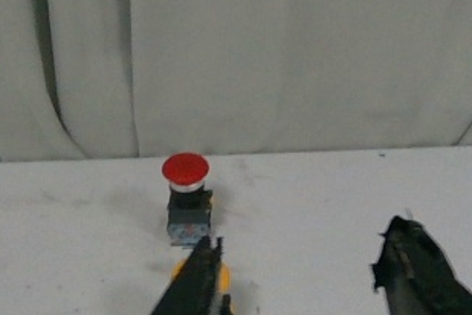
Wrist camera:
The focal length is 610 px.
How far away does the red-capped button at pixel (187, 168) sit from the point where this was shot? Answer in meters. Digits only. 0.479
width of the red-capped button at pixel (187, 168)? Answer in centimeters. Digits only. 3.6
